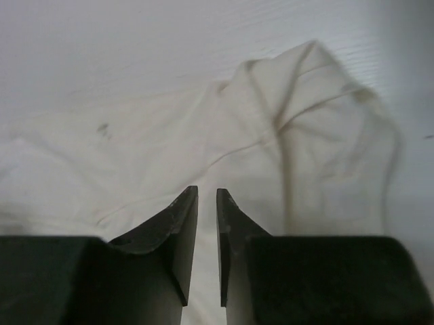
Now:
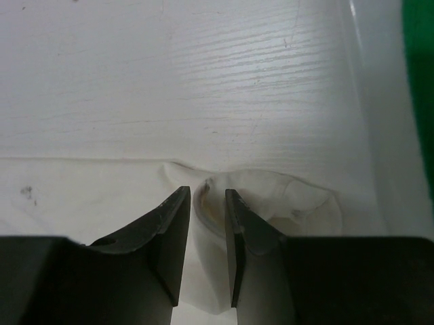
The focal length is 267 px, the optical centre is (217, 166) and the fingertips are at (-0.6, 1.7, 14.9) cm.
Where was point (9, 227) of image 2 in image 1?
[87, 164]
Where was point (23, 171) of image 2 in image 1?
[100, 115]
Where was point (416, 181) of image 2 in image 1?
out of view
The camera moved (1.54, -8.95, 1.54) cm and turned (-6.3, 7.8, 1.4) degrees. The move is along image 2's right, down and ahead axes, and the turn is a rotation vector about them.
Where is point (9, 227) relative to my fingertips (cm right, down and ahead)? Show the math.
Match in image 1: (87, 164)
Lens distortion: small
Without the rotation = (87, 164) rotated by (6.3, -7.8, -1.4) degrees = (37, 137)
Shift in y = 137 - 227 = -90 px
Pixels from centre = 137 - 166 = -29 px
Depth = (focal length × move down - pixels from centre × move ahead) / shift = (267 × (-8.95) - (-29) × 1.54) / (-90) = (-2389.65 - (-44.66)) / (-90) = -2344.99 / (-90) = 26.1 cm
Right of the camera ≈ -20.6 cm
Down from the camera ≈ 6.1 cm
Offset = (right, down, depth) - fingertips = (-20.6, 6.1, 26.1) - (-0.6, 1.7, 14.9) = (-20.0, 4.4, 11.2) cm
Is that point where the fingertips would close? no
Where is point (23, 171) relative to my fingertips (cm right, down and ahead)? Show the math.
Match in image 1: (100, 115)
Lens distortion: small
Without the rotation = (100, 115) rotated by (6.3, -7.8, -1.4) degrees = (48, 82)
Shift in y = 82 - 171 = -89 px
Pixels from centre = 82 - 166 = -84 px
Depth = (focal length × move down - pixels from centre × move ahead) / shift = (267 × (-8.95) - (-84) × 1.54) / (-89) = (-2389.65 - (-129.36)) / (-89) = -2260.29 / (-89) = 25.4 cm
Right of the camera ≈ -18.8 cm
Down from the camera ≈ 0.5 cm
Offset = (right, down, depth) - fingertips = (-18.8, 0.5, 25.4) - (-0.6, 1.7, 14.9) = (-18.2, -1.2, 10.5) cm
Is that point where the fingertips would close? no
